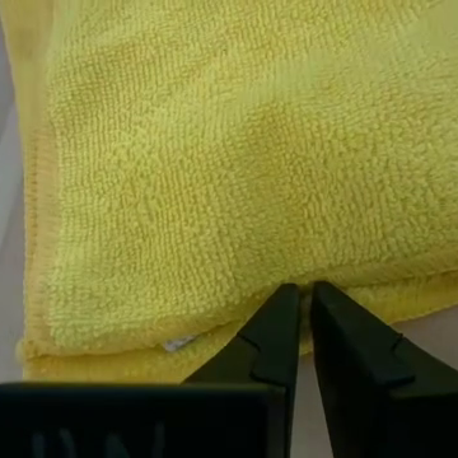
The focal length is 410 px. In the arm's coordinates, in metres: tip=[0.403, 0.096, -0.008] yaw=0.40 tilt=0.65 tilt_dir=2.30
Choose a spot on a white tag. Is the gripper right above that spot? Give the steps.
White tag: at (172, 345)
Spot straight below the gripper: (308, 305)
Error right in the picture ≈ -0.037 m
Error up in the picture ≈ -0.010 m
Picture right, in the arm's axes = (cos(yaw), sin(yaw)) = (cos(0.40), sin(0.40)) = (0.921, 0.389)
Picture up, in the arm's axes = (-sin(yaw), cos(yaw)) = (-0.389, 0.921)
Move = error right × picture right + error up × picture up = -0.037 × (0.921, 0.389) + (-0.010) × (-0.389, 0.921) = (-0.030, -0.024) m
Target = tip + move = (0.403, 0.096) + (-0.030, -0.024) = (0.373, 0.072) m
Distance to move = √((-0.030)² + (-0.024)²) = 0.038 m
Lined up (within 0.02 m)? 0.038 ≥ 0.02, so no
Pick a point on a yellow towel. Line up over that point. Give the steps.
Yellow towel: at (276, 141)
Spot straight below the gripper: (308, 305)
Error right in the picture ≈ -0.006 m
Error up in the picture ≈ 0.043 m
Picture right, in the arm's axes = (cos(yaw), sin(yaw)) = (cos(0.40), sin(0.40)) = (0.921, 0.389)
Picture up, in the arm's axes = (-sin(yaw), cos(yaw)) = (-0.389, 0.921)
Move = error right × picture right + error up × picture up = -0.006 × (0.921, 0.389) + 0.043 × (-0.389, 0.921) = (-0.022, 0.037) m
Target = tip + move = (0.403, 0.096) + (-0.022, 0.037) = (0.381, 0.133) m
Distance to move = √((-0.022)² + 0.037²) = 0.043 m
Lined up before the move (within 0.02 m)? 0.043 ≥ 0.02, so no
